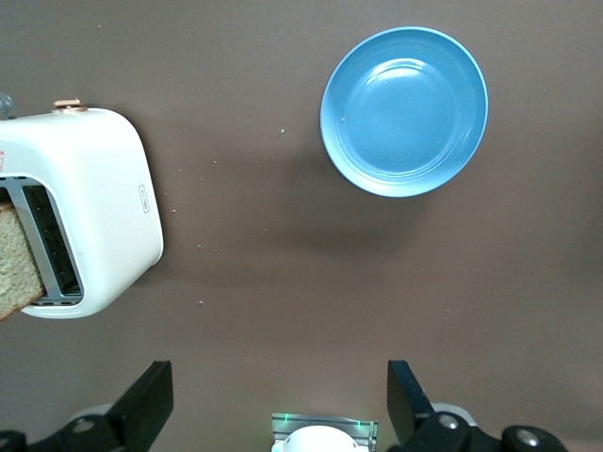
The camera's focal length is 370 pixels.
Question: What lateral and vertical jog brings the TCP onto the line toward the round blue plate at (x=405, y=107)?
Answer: Slide 5.3 in right and 7.4 in up.

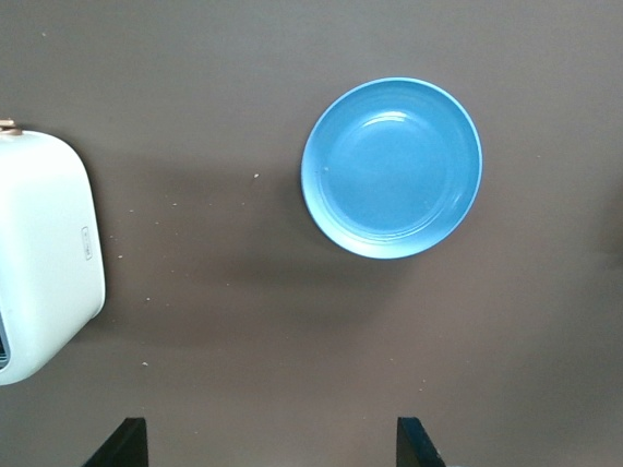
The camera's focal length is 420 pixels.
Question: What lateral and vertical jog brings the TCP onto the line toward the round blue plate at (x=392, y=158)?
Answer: Slide 4.5 in right and 6.1 in up.

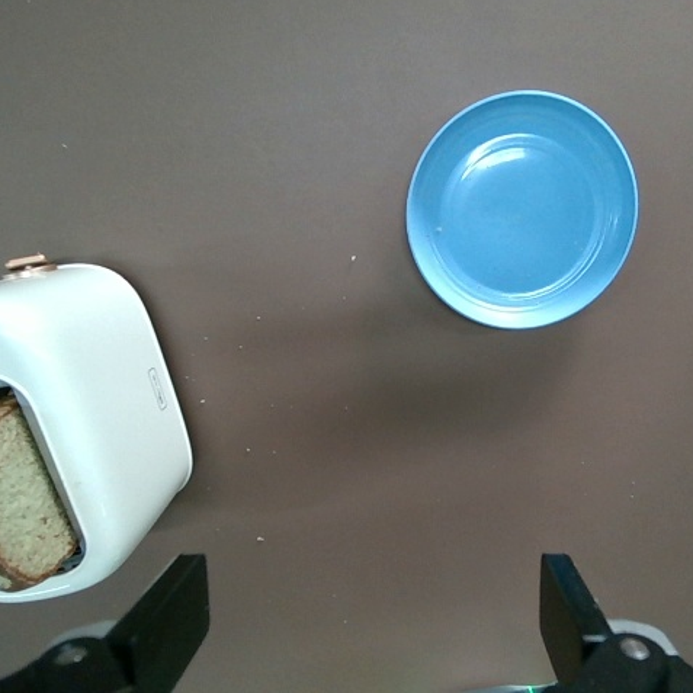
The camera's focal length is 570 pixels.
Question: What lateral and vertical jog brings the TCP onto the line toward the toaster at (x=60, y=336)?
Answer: Slide 8.9 in left and 2.1 in up.

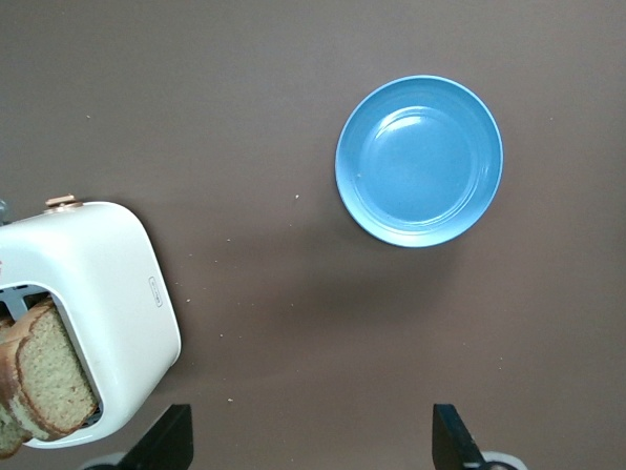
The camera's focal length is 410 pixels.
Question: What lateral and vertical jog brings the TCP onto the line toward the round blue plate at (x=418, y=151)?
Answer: Slide 4.1 in right and 6.3 in up.

